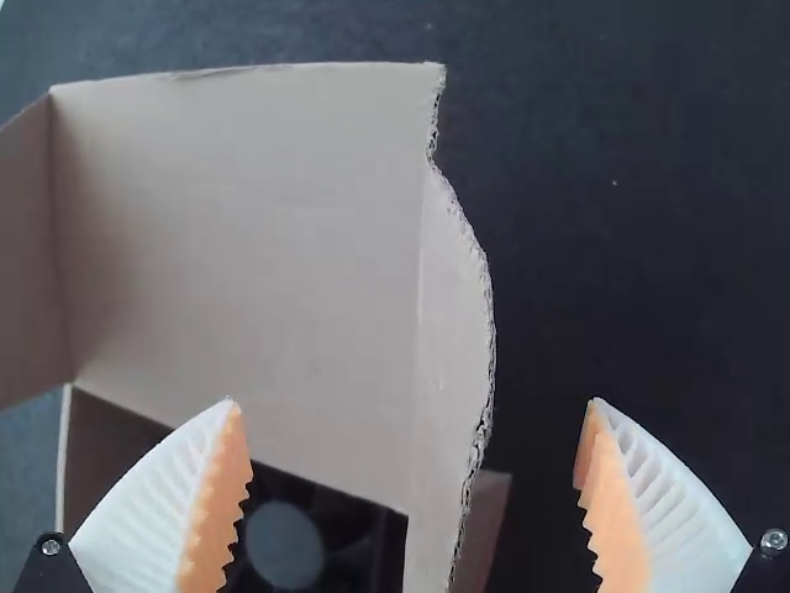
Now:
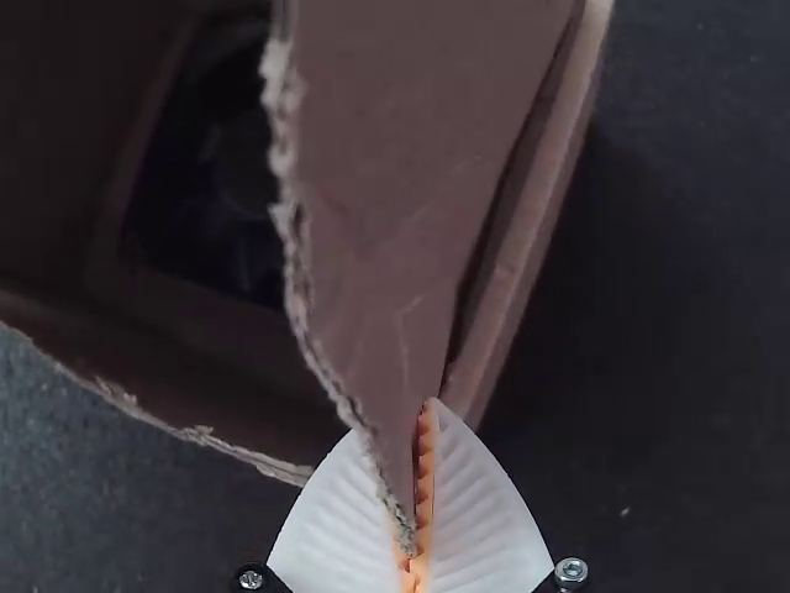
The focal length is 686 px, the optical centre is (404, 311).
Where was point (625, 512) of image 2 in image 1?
out of view
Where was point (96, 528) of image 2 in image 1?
out of view
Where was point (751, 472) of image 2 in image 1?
out of view
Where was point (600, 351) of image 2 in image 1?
out of view
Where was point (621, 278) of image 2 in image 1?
out of view
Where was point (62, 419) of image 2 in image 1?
out of view
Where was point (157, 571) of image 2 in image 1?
out of view
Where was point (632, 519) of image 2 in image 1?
out of view
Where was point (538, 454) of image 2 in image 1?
out of view
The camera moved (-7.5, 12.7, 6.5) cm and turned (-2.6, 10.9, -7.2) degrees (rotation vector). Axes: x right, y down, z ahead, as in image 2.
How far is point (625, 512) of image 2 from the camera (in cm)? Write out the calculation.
Same point in image 1: out of view, so can't triangulate
Estimated depth ~ 20.0 cm
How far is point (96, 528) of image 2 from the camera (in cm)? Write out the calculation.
Same point in image 1: out of view, so can't triangulate
Estimated depth ~ 23.6 cm
